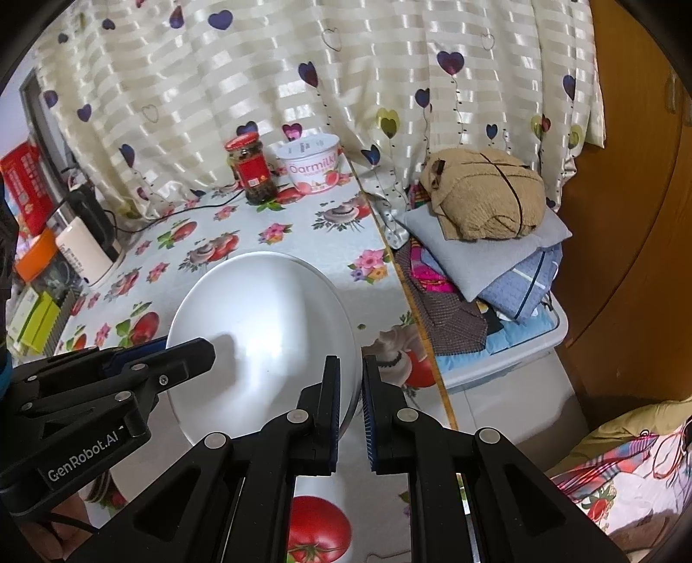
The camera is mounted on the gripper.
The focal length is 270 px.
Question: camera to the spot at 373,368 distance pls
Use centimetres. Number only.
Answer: 10.8

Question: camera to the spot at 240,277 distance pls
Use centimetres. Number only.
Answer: 14.6

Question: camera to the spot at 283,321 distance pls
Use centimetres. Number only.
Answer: 15.8

